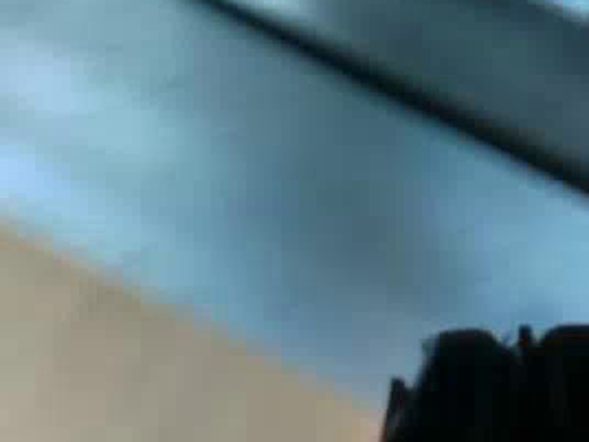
Give me the range from the camera to the surface at (420, 432).
a: 97 millimetres
b: 190 millimetres
c: 372 millimetres
a: 97 millimetres
ok so the surface at (502, 25) and the surface at (1, 405), which one is further away from the camera in this shot
a: the surface at (502, 25)
b: the surface at (1, 405)
b: the surface at (1, 405)
what is distance of the espresso machine at (194, 111) to the camera
a: 251 millimetres
b: 951 millimetres
c: 129 millimetres
d: 489 millimetres
a: 251 millimetres
Verify: the surface at (29, 348) has smaller depth from the camera than the surface at (579, 262).
a: No
b: Yes
a: No
depth of the surface at (78, 69)
a: 255 millimetres
b: 178 millimetres
c: 124 millimetres
d: 87 millimetres
a: 255 millimetres
